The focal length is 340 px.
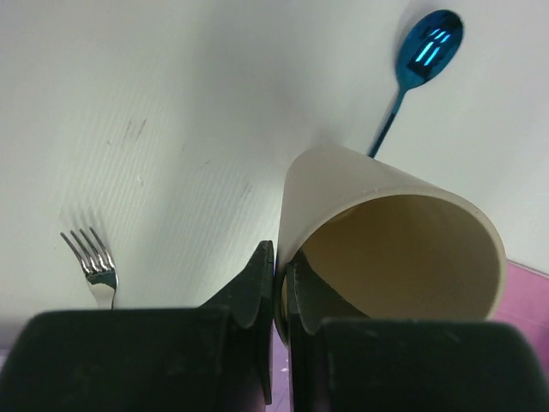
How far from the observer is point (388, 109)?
0.857 feet

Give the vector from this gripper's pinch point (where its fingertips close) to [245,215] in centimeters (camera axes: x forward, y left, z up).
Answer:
(12.2, 2.8, 1.2)

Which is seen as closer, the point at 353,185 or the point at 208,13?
the point at 353,185

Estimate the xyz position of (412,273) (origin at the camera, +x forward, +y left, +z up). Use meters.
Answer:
(0.167, -0.066, -0.033)

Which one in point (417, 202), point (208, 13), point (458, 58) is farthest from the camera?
point (458, 58)

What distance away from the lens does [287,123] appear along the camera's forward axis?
0.833 ft

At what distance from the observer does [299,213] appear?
0.441ft

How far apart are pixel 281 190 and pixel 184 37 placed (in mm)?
129

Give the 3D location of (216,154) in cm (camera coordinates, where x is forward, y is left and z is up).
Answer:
(25.4, 4.7, 4.0)

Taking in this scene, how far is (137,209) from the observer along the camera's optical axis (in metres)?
0.258

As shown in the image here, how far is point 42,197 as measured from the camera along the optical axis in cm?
24.6

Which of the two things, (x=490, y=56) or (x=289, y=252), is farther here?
(x=490, y=56)

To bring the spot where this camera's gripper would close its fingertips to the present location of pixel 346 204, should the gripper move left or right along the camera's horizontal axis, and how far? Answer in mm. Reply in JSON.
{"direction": "right", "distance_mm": 21}

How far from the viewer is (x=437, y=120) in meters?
0.270

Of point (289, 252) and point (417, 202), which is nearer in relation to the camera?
point (289, 252)

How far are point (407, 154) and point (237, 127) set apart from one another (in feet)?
0.460

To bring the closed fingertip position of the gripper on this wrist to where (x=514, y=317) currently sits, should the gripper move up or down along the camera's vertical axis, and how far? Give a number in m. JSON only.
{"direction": "down", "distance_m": 0.095}

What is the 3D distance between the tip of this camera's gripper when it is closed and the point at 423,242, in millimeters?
73

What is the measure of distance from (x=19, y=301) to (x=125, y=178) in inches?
5.36

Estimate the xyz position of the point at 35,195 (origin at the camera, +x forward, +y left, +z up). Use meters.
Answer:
(0.244, 0.179, 0.008)

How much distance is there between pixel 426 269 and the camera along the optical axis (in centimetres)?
16.0

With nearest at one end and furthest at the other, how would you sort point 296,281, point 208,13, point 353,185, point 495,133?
point 296,281
point 353,185
point 208,13
point 495,133

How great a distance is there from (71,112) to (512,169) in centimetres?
35.7

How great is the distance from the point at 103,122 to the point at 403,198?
0.208 meters

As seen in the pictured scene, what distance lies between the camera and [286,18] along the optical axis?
232 millimetres

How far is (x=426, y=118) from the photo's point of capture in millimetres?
267

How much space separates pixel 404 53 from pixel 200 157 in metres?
0.169
